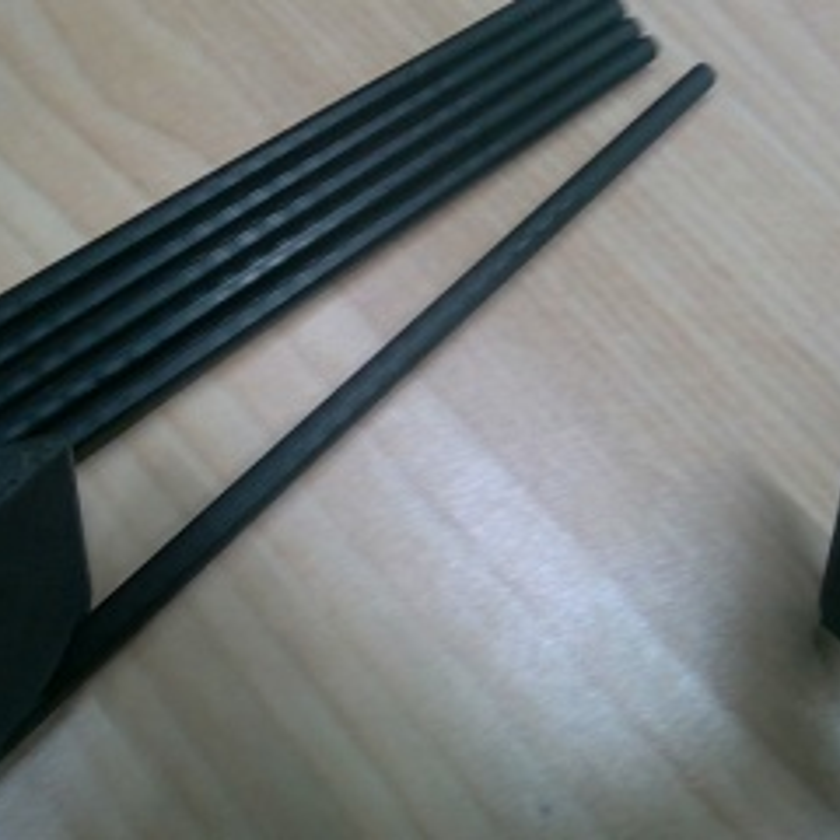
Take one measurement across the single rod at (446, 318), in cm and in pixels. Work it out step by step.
Physical span ≈ 13.3 cm
Opposite edges: (60, 671), (712, 76)
Apparent span = √((712 - 60)² + (671 - 76)²) = 883 px
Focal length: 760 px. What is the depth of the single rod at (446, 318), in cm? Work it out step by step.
Depth = focal length · physical span / apparent span = 760 · 13.3 / 883 = 11.4 cm
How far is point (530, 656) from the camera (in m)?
0.093
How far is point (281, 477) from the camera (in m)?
0.101
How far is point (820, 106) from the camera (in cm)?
12.5
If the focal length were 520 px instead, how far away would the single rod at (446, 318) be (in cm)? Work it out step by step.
Depth = focal length · physical span / apparent span = 520 · 13.3 / 883 = 7.8 cm
